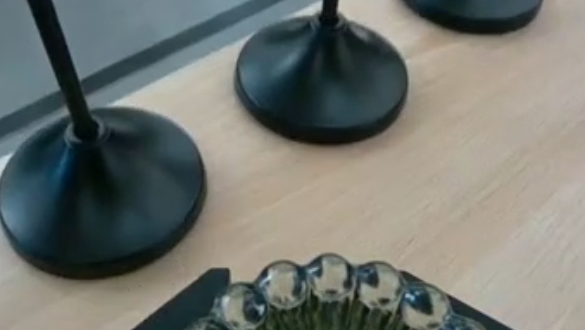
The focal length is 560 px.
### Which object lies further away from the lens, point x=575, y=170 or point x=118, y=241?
Point x=575, y=170

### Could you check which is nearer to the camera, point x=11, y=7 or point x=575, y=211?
Point x=575, y=211

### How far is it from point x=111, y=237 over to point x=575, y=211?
15.9 centimetres

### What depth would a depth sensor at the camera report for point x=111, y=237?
16.7 centimetres

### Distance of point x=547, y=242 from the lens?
19.5 centimetres

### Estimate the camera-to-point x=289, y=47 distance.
21.6 centimetres

